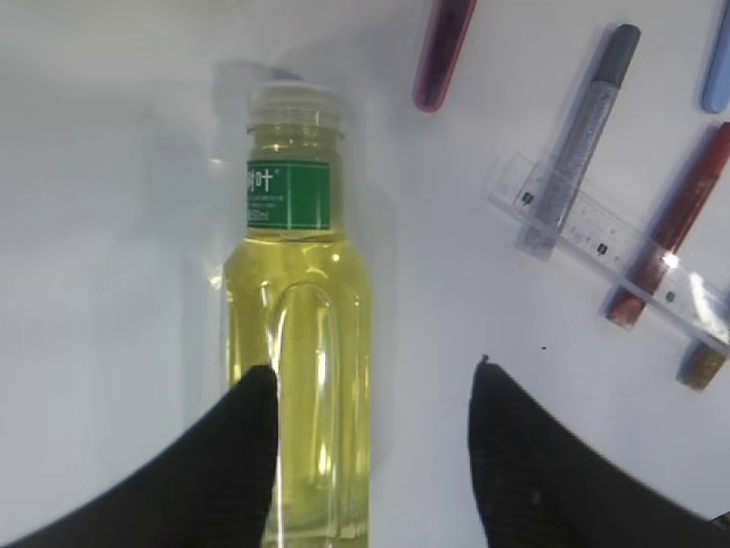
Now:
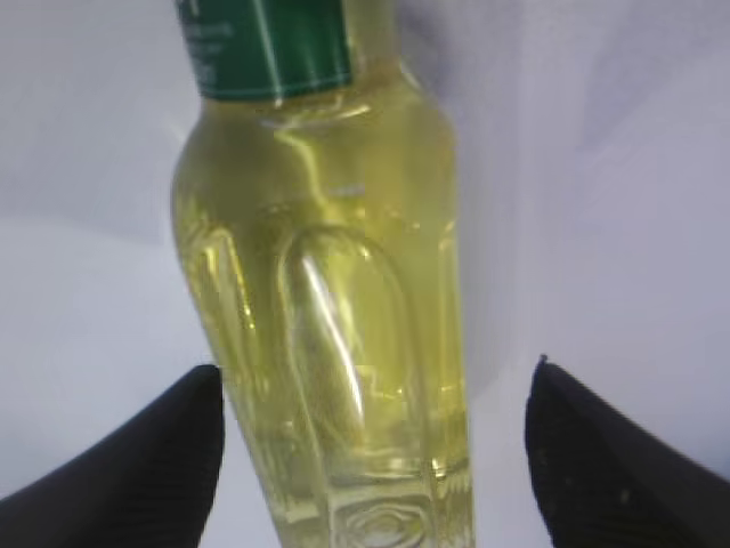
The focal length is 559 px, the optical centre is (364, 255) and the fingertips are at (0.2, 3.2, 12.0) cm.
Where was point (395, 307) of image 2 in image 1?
[334, 346]
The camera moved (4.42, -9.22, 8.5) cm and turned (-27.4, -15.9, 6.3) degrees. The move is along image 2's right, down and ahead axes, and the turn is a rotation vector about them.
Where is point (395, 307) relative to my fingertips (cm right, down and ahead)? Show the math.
Match in image 1: (334, 346)
Lens distortion: small
Without the rotation = (334, 346) rotated by (27.4, 15.9, -6.3) degrees = (491, 63)
Shift in y = 63 - 307 = -244 px
Pixels from centre = 63 - 255 = -192 px
Depth = (focal length * move down - pixels from centre * move ahead) / shift = (559 * (-9.22) - (-192) * 8.5) / (-244) = (-5153.98 - (-1632)) / (-244) = -3521.98 / (-244) = 14.4 cm
Right of the camera = (x - centre x) * depth / focal length = (395 - 364) * 14.4 / 559 = 0.8 cm
Down from the camera = (y - centre y) * depth / focal length = (307 - 255) * 14.4 / 559 = 1.3 cm
Offset = (right, down, depth) - fingertips = (0.8, 1.3, 14.4) - (0.2, 3.2, 12.0) = (0.6, -1.9, 2.4) cm
Between the fingers? no
